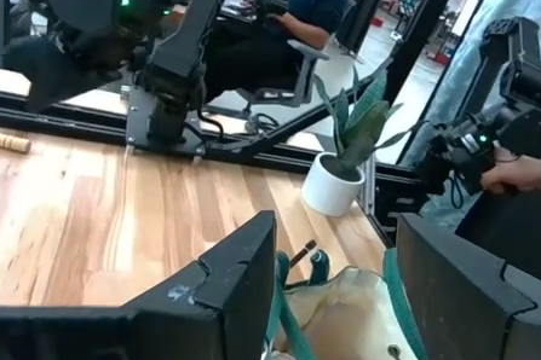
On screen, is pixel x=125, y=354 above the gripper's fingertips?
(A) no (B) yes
(A)
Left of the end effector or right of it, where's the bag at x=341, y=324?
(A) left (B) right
(B)
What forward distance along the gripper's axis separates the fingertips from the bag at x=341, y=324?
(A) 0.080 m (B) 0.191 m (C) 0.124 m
(B)
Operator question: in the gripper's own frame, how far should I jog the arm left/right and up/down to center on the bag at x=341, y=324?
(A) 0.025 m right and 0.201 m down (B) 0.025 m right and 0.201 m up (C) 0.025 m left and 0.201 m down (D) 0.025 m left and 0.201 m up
(A)
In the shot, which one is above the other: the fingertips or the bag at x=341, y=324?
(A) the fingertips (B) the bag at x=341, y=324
(A)
